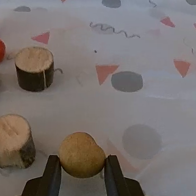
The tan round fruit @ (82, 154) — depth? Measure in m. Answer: 0.111 meters.
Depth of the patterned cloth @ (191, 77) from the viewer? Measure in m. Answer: 0.203 meters.
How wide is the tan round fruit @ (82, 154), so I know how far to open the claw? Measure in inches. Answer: 0.9 inches.
